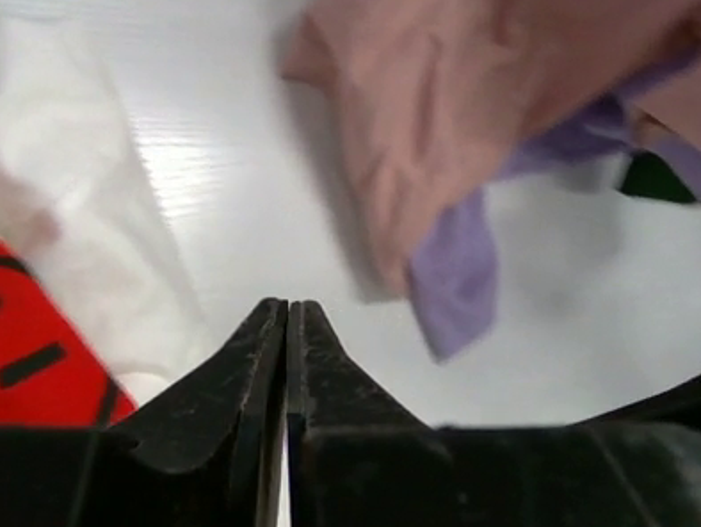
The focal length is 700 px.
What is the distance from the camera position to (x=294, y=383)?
0.317ft

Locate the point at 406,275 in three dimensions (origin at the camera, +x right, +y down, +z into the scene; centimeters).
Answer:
(3.3, 0.6, 41.3)

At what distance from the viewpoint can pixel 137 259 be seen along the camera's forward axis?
0.830 feet

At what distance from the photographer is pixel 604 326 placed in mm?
542

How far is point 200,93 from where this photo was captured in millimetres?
352

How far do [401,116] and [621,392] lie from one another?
298 mm

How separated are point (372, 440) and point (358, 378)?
64 millimetres

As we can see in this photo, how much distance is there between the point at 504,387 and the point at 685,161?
7.46 inches

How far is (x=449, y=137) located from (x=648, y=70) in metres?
0.15

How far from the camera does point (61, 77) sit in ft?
0.81

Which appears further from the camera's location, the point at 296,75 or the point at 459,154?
the point at 459,154

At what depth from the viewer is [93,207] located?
23.9 centimetres

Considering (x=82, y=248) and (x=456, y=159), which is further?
(x=456, y=159)

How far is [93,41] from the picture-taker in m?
0.32

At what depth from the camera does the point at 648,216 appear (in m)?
0.63

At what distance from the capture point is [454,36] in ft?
1.32

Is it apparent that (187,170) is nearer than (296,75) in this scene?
Yes

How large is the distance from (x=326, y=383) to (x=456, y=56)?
1.150 ft

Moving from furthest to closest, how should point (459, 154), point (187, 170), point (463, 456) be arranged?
point (459, 154)
point (187, 170)
point (463, 456)

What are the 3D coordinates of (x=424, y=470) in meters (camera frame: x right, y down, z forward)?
(0.003, 0.010, 0.033)

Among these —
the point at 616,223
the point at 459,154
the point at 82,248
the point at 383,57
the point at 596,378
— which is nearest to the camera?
the point at 82,248

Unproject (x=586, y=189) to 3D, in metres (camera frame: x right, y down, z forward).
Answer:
(0.191, -0.060, 0.572)

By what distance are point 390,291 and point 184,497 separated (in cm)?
35.9
